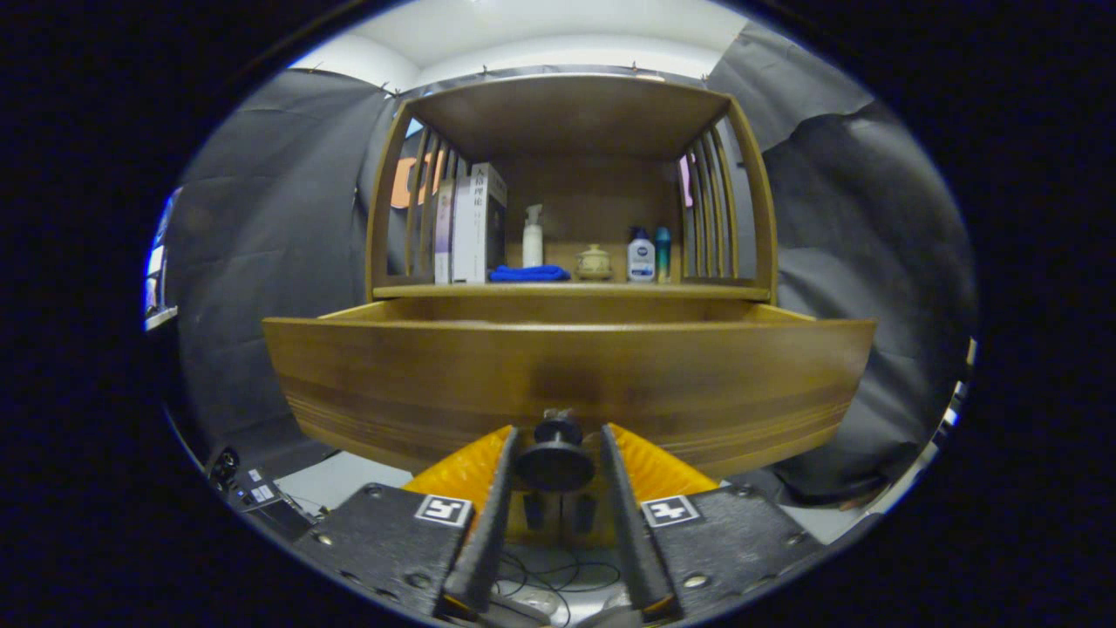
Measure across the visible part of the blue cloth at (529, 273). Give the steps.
Real size ≈ 14.4 cm
Edge pixels: (492, 273), (568, 273)
Size in the image = 568 - 492 = 76 px
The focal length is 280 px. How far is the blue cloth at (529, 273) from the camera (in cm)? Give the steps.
Depth = focal length · real size / size in the image = 280 · 14.4 / 76 = 53.1 cm
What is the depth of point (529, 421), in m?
0.150
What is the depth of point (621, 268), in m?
0.650
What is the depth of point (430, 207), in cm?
44.9
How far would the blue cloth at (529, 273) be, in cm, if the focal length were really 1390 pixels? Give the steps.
Depth = focal length · real size / size in the image = 1390 · 14.4 / 76 = 263.4 cm
